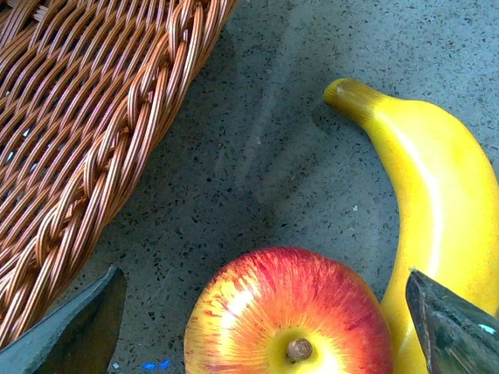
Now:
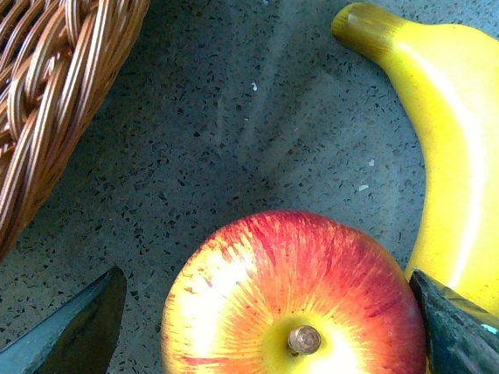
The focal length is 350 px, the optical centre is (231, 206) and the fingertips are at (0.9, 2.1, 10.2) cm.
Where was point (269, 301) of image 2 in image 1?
[272, 319]
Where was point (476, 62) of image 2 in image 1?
[437, 133]
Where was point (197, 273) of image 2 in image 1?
[215, 300]
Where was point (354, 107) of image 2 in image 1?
[341, 160]
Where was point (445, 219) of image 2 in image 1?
[413, 259]
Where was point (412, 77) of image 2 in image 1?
[389, 141]
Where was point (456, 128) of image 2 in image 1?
[422, 186]
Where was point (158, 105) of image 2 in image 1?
[177, 153]
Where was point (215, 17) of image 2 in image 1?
[227, 82]
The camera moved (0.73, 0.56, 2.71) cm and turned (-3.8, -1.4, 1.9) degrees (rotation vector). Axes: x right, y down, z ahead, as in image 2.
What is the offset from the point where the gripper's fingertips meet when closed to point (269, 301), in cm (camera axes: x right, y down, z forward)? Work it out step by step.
Same point in image 1: (272, 319)
Lens distortion: small
Without the rotation = (272, 319) rotated by (3.8, 1.4, -1.9) degrees = (283, 293)
Disparity in x = 283 − 269 = 14 px
Pixels from centre = 283 − 231 = 52 px
Depth = (focal length × move right − pixels from centre × move ahead) ÷ disparity = (350 × 0.73 − 52 × 2.71) ÷ 14 = (255.5 − 140.92) ÷ 14 = 114.58 ÷ 14 = 8.2 cm
Right of the camera = (x − centre x) × depth ÷ focal length = (269 − 231) × 8.2 ÷ 350 = 0.9 cm
Down from the camera = (y − centre y) × depth ÷ focal length = (301 − 206) × 8.2 ÷ 350 = 2.2 cm
Offset = (right, down, depth) − fingertips = (0.9, 2.2, 8.2) − (0.9, 2.1, 10.2) = (0.0, 0.1, -2.0) cm
Would the fingertips close on that exact spot? yes
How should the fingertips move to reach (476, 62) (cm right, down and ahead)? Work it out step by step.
Same point in image 1: (437, 133)
Lens distortion: small
Without the rotation = (437, 133) rotated by (3.8, 1.4, -1.9) degrees = (449, 100)
Disparity in y = 100 − 62 = 38 px
Pixels from centre = 100 − 206 = -106 px
Depth = (focal length × move down − pixels from centre × move ahead) ÷ disparity = (350 × 0.56 − (-106) × 2.71) ÷ 38 = (196 − (-287.26)) ÷ 38 = 483.26 ÷ 38 = 12.7 cm
Right of the camera = (x − centre x) × depth ÷ focal length = (476 − 231) × 12.7 ÷ 350 = 8.9 cm
Down from the camera = (y − centre y) × depth ÷ focal length = (62 − 206) × 12.7 ÷ 350 = -5.2 cm
Offset = (right, down, depth) − fingertips = (8.9, -5.2, 12.7) − (0.9, 2.1, 10.2) = (8.0, -7.3, 2.5) cm
Would the fingertips close on that exact spot? no
